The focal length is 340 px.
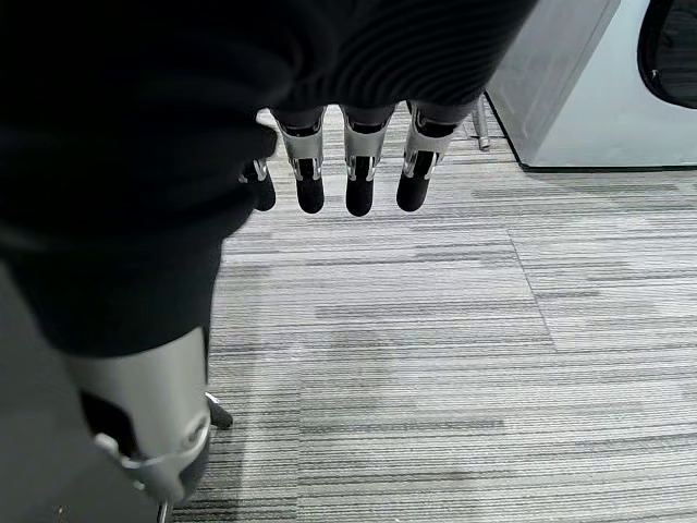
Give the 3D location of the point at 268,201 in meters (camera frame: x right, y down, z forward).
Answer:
(-0.030, -0.037, 0.161)

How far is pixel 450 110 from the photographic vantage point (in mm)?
93

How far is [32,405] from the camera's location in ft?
0.58

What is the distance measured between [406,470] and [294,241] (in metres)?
0.49

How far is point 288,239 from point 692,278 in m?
0.86

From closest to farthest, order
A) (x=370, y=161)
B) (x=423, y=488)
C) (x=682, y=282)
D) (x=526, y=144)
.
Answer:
(x=370, y=161), (x=423, y=488), (x=682, y=282), (x=526, y=144)

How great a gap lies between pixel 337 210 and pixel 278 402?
1.496 ft

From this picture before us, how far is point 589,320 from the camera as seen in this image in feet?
2.16

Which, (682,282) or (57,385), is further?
(682,282)

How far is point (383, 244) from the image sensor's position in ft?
2.50

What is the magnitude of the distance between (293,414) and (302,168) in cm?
49.4

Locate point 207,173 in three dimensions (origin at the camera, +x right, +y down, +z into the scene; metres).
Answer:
(-0.020, -0.016, 0.054)

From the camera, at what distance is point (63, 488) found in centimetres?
17.3

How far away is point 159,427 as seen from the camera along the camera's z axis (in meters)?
0.07

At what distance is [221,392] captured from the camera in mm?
591

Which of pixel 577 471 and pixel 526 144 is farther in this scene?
pixel 526 144

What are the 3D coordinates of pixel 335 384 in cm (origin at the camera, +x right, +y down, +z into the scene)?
(0.8, 18.5, 59.5)

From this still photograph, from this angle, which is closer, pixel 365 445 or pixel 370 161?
pixel 370 161

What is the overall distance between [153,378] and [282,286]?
650mm

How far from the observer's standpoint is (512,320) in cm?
66.0

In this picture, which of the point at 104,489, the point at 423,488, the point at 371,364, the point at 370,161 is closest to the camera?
the point at 370,161

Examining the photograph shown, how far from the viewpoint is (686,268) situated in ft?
2.36

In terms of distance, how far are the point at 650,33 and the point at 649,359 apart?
0.58 m
